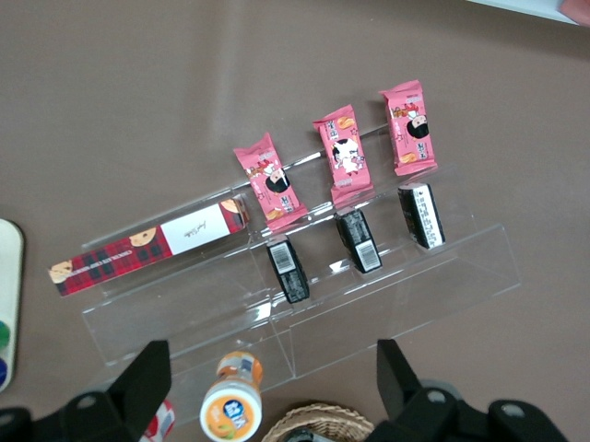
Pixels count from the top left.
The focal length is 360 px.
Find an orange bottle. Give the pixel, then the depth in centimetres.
column 231, row 405, 31.9cm
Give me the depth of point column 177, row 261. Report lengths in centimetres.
53.2
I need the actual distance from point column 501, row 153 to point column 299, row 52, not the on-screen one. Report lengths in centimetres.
35.0
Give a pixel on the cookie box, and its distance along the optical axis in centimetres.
column 148, row 247, 42.4cm
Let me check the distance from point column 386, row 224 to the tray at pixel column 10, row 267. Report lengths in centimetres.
56.7
